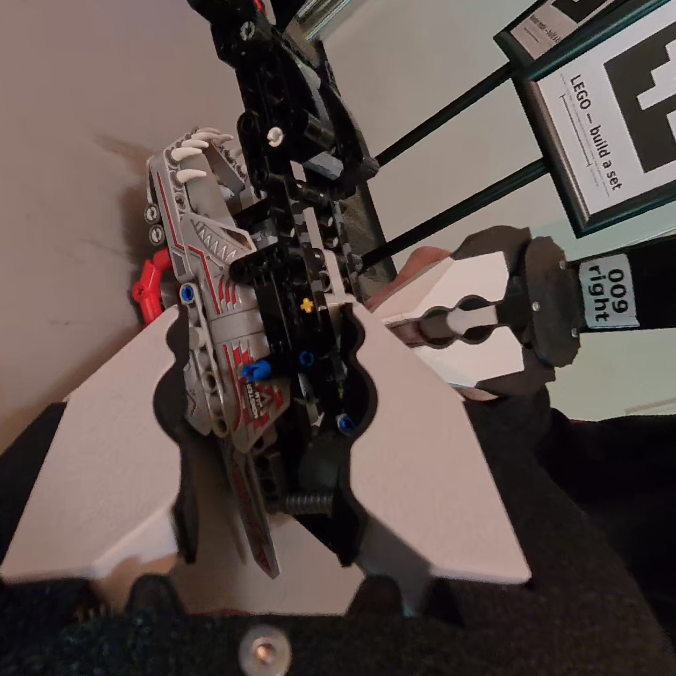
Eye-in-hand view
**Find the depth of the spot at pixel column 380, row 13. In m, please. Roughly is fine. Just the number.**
3.23

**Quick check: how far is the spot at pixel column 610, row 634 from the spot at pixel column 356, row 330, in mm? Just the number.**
81

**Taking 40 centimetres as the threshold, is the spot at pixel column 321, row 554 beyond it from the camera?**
No

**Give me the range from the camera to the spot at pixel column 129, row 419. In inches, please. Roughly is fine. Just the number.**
3

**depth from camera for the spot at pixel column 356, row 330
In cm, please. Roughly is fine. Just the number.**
12

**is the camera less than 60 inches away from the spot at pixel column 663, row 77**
Yes

